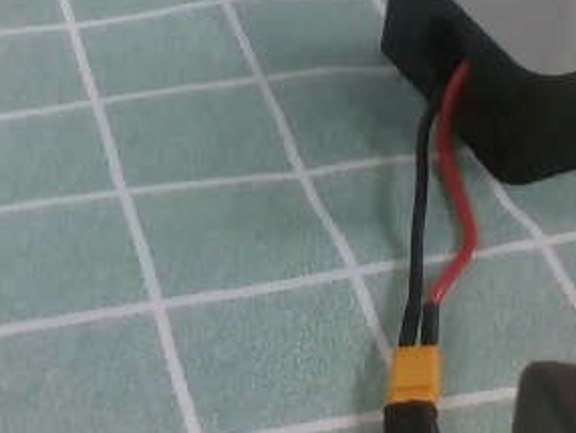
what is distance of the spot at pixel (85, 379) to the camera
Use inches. 10.5
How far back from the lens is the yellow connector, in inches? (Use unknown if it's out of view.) 10.5
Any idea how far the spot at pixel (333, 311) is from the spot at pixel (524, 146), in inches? 2.7
